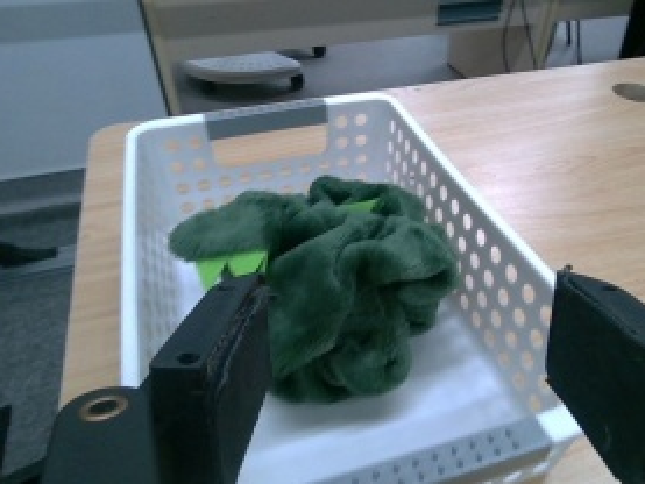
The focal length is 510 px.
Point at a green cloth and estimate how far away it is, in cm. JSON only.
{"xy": [362, 261], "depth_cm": 21.6}
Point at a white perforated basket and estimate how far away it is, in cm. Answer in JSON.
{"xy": [369, 471], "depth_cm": 15.1}
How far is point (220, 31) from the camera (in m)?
1.319
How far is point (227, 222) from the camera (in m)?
0.228
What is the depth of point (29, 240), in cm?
130.5
